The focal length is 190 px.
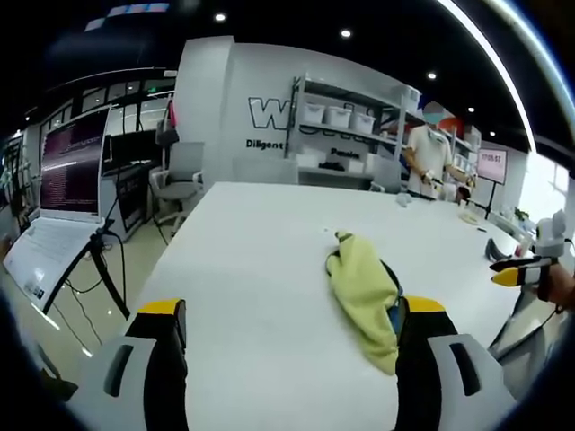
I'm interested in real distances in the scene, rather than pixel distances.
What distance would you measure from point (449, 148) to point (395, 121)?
1.740 metres

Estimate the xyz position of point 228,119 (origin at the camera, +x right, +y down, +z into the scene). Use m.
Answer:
(-0.888, -1.347, 2.350)

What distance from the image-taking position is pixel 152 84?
212.9cm

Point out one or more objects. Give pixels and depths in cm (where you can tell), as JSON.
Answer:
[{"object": "large screen", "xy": [72, 166]}, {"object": "garment", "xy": [364, 292], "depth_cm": 30.6}, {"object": "office chair", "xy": [180, 175], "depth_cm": 194.4}]

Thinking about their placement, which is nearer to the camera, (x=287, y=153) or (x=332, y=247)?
(x=332, y=247)

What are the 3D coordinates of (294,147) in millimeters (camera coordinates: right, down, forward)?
(31, -788, 2131)

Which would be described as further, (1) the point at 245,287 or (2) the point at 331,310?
(1) the point at 245,287

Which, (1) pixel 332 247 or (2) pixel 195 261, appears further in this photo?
(1) pixel 332 247

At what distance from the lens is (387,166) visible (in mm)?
2190

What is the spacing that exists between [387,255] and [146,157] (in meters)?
3.247

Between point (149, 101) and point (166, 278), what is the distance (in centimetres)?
368.8

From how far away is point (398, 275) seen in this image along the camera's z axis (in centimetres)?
43.1

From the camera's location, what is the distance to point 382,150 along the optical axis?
2920mm

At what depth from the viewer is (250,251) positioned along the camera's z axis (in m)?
0.476

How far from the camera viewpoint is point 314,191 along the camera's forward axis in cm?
109.1

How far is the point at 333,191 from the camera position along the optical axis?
3.740ft

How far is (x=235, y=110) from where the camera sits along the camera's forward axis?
2.325 m

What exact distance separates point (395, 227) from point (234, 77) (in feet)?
9.006
